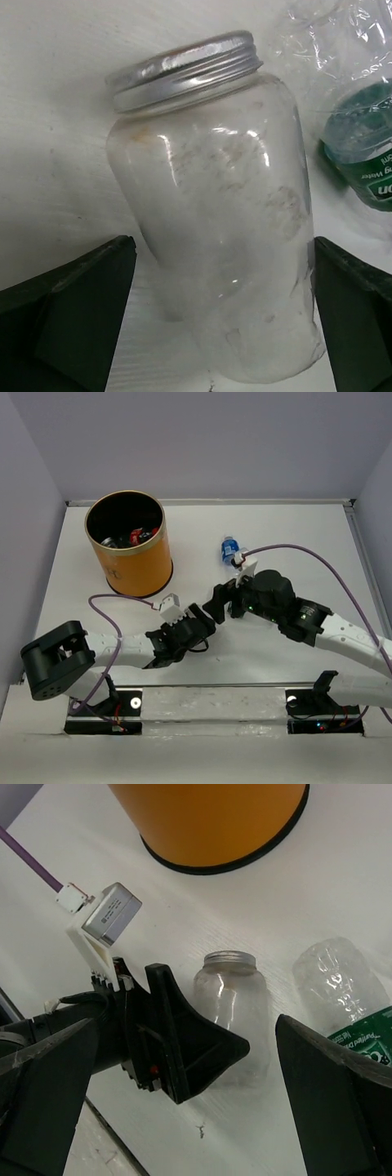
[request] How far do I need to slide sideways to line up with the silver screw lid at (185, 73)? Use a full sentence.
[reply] The left-right offset of the silver screw lid at (185, 73) with respect to the end effector is 9 mm left.
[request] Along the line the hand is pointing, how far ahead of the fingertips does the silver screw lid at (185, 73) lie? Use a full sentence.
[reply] The axial distance from the jaws to the silver screw lid at (185, 73) is 15 mm.
